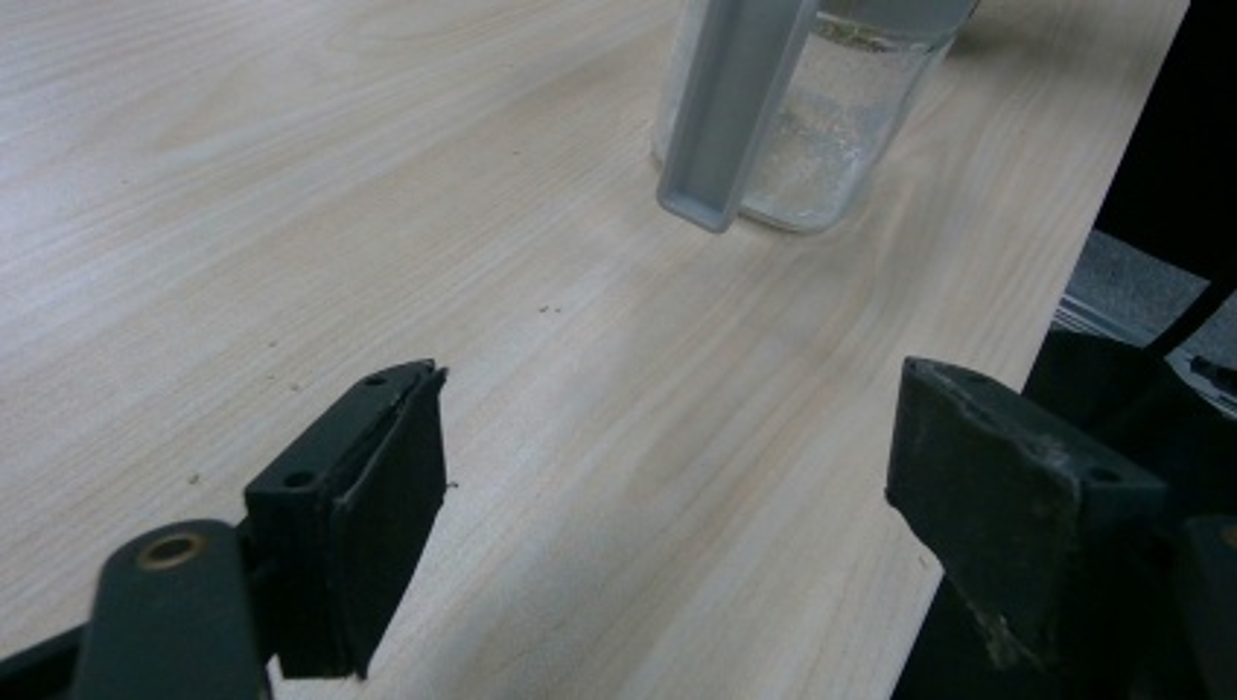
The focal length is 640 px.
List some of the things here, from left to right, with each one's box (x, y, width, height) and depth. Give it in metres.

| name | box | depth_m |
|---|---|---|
| clear glass jar | [654, 0, 323, 230] | 0.163 |
| gray plastic handle | [656, 0, 164, 233] | 0.138 |

